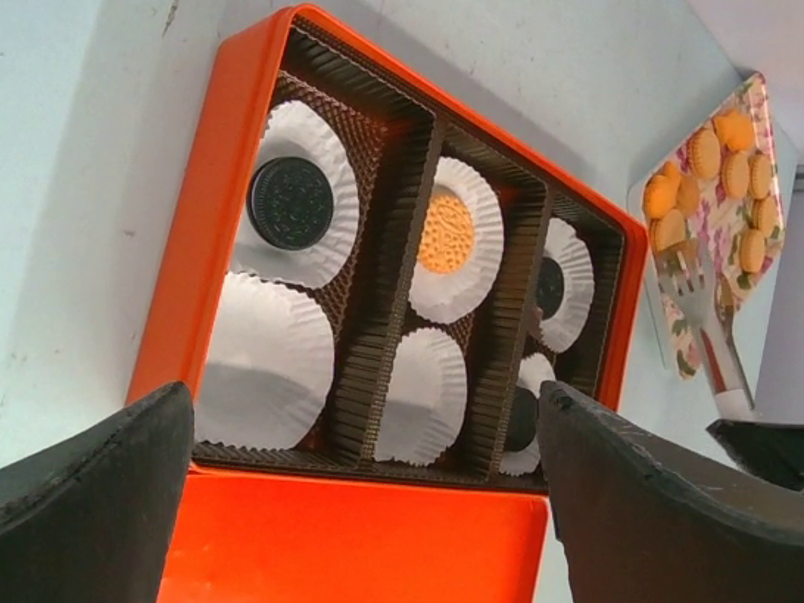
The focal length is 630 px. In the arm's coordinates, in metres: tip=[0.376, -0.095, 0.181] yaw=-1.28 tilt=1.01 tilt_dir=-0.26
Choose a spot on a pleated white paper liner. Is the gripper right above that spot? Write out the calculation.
Pleated white paper liner: at (273, 354)
Spot straight below the gripper: (121, 339)
Gap right in the image ≈ 0.073 m
Gap up in the image ≈ -0.013 m
Image right, in the arm's axes = (cos(yaw), sin(yaw)) = (cos(-1.28), sin(-1.28)) = (0.287, -0.958)
Image up, in the arm's axes = (-sin(yaw), cos(yaw)) = (0.958, 0.287)
Move = gap right * image right + gap up * image up = 0.073 * (0.287, -0.958) + (-0.013) * (0.958, 0.287) = (0.008, -0.074) m
Target = tip + move = (0.376, -0.095) + (0.008, -0.074) = (0.384, -0.169) m
Distance to move = sqrt(0.008^2 + (-0.074)^2) = 0.074 m
Lined up (within 0.02 m)? 0.074 >= 0.02, so no
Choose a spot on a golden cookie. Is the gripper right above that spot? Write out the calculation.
Golden cookie: at (446, 242)
Spot straight below the gripper: (121, 339)
Gap right in the image ≈ 0.189 m
Gap up in the image ≈ 0.047 m
Image right, in the arm's axes = (cos(yaw), sin(yaw)) = (cos(-1.28), sin(-1.28)) = (0.287, -0.958)
Image up, in the arm's axes = (-sin(yaw), cos(yaw)) = (0.958, 0.287)
Move = gap right * image right + gap up * image up = 0.189 * (0.287, -0.958) + 0.047 * (0.958, 0.287) = (0.099, -0.168) m
Target = tip + move = (0.376, -0.095) + (0.099, -0.168) = (0.475, -0.263) m
Distance to move = sqrt(0.099^2 + (-0.168)^2) = 0.195 m
Lined up (within 0.02 m)? 0.195 >= 0.02, so no
